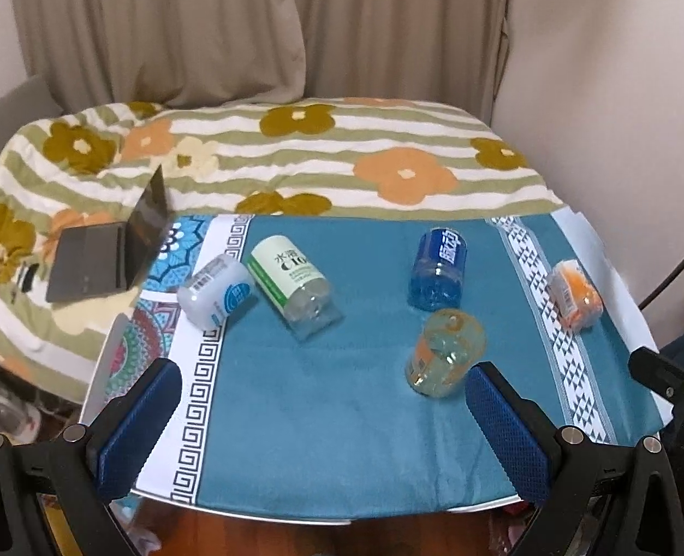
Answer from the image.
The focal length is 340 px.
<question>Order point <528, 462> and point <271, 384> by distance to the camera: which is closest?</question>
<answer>point <528, 462></answer>
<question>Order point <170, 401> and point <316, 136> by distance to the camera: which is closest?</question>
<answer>point <170, 401></answer>
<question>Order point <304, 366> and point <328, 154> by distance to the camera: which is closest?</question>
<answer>point <304, 366></answer>
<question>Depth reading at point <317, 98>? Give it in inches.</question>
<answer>49 inches</answer>
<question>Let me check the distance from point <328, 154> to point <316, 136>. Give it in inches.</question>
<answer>4 inches</answer>
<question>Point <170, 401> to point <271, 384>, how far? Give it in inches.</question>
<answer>10 inches</answer>
